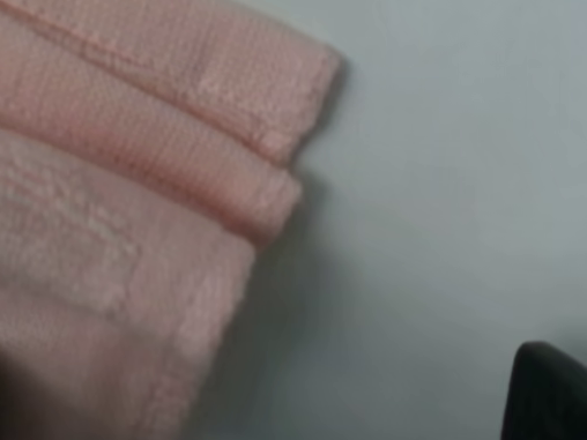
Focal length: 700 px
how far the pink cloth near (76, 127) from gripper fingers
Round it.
About 5 cm straight-line.
